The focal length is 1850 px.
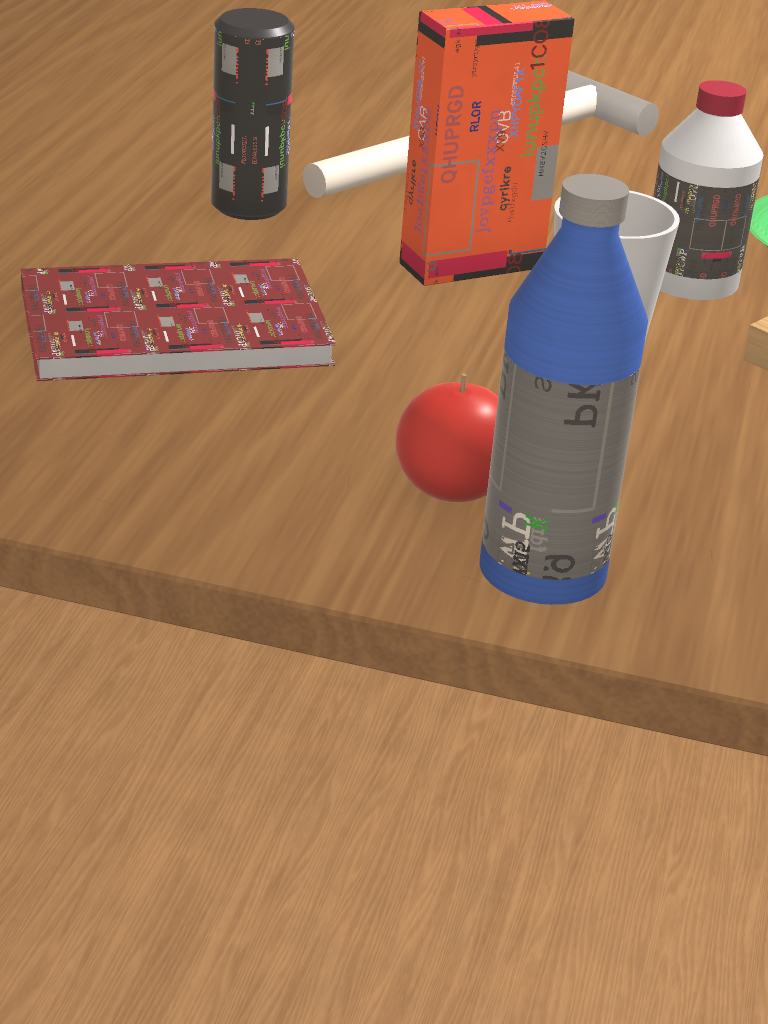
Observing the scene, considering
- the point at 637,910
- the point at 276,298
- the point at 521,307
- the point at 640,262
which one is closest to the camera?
the point at 521,307

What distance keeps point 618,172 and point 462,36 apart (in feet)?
1.004

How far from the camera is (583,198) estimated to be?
32.21 inches

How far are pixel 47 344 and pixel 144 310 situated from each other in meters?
0.072

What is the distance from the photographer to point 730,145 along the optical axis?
46.15 inches

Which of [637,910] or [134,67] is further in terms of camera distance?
[637,910]

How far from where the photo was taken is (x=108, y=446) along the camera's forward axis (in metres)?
1.011

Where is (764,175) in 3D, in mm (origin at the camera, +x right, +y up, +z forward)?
(291, 257, 1415)

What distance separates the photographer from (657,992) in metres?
1.617

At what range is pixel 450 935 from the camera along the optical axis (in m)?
1.658

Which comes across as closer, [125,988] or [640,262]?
[640,262]

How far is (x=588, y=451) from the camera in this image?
0.867 metres

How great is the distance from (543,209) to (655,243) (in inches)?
6.98

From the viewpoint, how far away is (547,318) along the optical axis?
83.9 cm

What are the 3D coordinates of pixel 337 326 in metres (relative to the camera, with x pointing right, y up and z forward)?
(-0.029, 0.115, 1.152)

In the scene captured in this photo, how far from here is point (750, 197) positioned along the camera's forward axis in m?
1.194

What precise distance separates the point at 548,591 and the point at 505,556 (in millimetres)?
27
